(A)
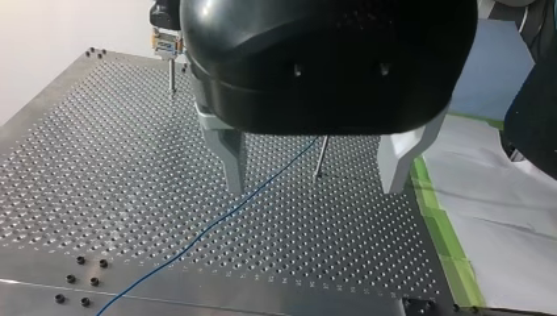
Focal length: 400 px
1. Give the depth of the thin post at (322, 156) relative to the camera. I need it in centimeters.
approx. 75.4cm
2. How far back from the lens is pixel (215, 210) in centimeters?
approx. 65.5cm
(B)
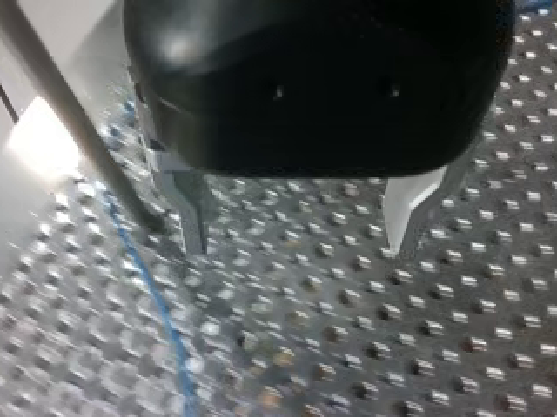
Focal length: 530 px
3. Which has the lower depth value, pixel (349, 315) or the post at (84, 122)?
the post at (84, 122)
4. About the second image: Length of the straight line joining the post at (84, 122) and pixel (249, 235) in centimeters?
approx. 10.7cm
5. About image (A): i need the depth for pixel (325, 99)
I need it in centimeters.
approx. 9.2cm
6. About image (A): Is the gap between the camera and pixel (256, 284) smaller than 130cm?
yes
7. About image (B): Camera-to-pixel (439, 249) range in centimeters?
approx. 27.4cm
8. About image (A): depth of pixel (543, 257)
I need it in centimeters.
approx. 70.6cm
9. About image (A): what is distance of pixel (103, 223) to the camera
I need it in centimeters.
approx. 59.5cm
